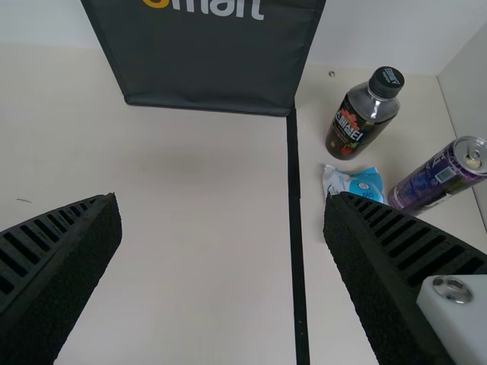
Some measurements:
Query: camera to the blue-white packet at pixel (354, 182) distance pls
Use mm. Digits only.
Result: 432
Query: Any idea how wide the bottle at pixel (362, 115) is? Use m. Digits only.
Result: 0.072
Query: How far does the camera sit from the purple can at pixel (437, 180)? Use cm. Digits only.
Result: 38.2
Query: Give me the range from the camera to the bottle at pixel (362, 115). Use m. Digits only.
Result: 0.407
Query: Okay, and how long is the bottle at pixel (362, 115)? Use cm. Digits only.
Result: 16.5
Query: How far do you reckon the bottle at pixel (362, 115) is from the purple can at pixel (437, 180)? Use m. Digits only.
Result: 0.128
